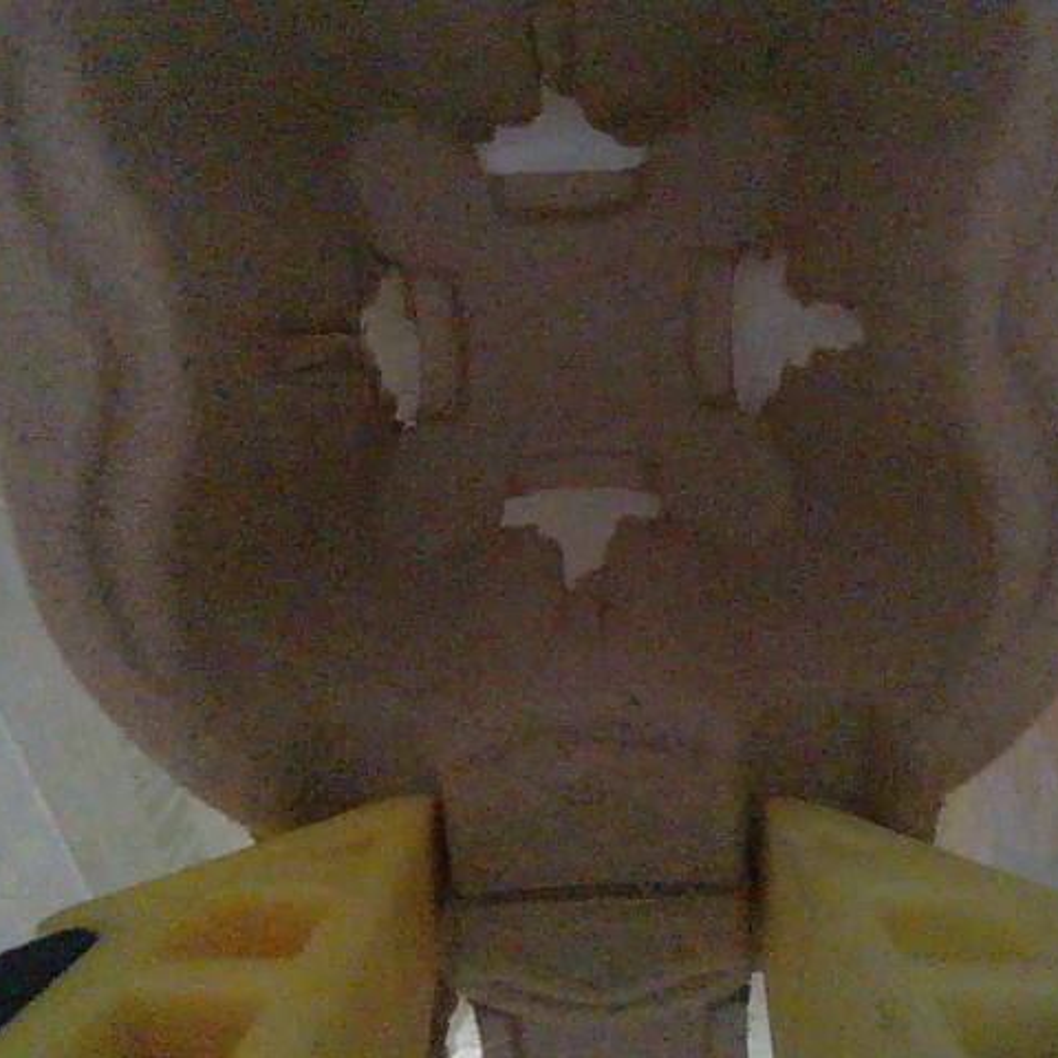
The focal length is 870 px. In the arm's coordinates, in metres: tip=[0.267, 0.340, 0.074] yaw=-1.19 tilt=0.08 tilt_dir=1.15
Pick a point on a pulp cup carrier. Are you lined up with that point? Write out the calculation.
Pulp cup carrier: at (594, 441)
Where the gripper would land: (601, 838)
Offset right in the image ≈ -0.003 m
Offset up in the image ≈ 0.035 m
Image right, in the arm's axes = (cos(yaw), sin(yaw)) = (cos(-1.19), sin(-1.19)) = (0.372, -0.928)
Image up, in the arm's axes = (-sin(yaw), cos(yaw)) = (0.928, 0.372)
Move = offset right × image right + offset up × image up = -0.003 × (0.372, -0.928) + 0.035 × (0.928, 0.372) = (0.031, 0.016) m
Target = tip + move = (0.267, 0.340) + (0.031, 0.016) = (0.298, 0.356) m
Distance to move = √(0.031² + 0.016²) = 0.035 m
Lined up (within 0.02 m)? 0.035 ≥ 0.02, so no
